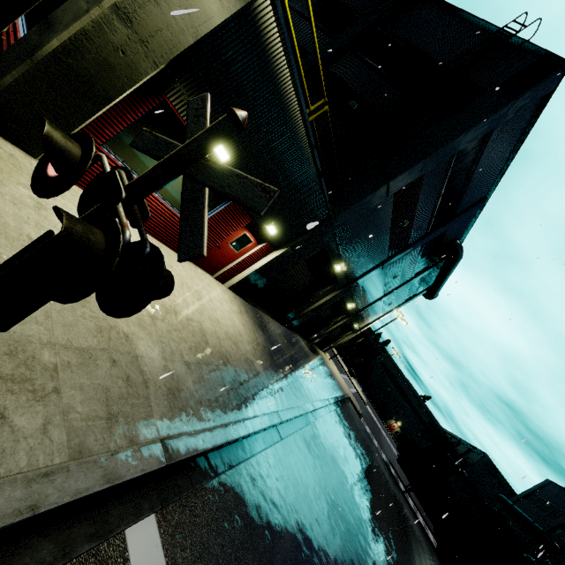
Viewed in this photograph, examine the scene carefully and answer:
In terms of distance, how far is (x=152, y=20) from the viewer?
4211 millimetres

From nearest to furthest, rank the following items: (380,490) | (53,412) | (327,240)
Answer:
(53,412) < (327,240) < (380,490)

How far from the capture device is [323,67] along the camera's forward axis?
14.1 metres

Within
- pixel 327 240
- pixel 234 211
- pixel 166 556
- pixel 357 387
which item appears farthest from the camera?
pixel 357 387

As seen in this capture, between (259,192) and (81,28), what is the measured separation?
490cm

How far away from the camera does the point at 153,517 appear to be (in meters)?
3.38

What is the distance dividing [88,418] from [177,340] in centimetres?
259

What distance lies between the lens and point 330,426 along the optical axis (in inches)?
584

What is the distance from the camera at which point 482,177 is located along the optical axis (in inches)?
587

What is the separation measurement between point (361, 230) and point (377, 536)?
12564 millimetres

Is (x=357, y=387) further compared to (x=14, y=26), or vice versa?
(x=357, y=387)

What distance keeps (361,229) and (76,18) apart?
11.3 meters

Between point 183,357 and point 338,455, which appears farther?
point 338,455

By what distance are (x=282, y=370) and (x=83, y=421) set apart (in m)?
9.02

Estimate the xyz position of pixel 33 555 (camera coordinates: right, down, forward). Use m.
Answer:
(-1.98, 2.17, 2.25)

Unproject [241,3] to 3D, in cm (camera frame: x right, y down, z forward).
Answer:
(-66, -448, 453)

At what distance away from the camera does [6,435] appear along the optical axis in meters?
2.36

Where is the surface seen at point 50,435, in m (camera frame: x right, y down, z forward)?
(-2.18, 1.44, 2.66)

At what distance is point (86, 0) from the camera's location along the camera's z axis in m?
4.08

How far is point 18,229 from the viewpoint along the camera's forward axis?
12.1ft

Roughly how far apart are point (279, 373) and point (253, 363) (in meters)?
2.29

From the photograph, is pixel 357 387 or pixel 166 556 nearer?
pixel 166 556

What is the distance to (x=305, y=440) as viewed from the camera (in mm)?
10039
